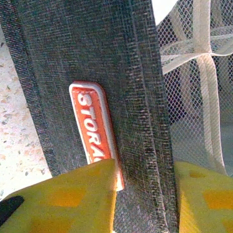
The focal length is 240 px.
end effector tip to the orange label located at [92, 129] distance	1.0 inches
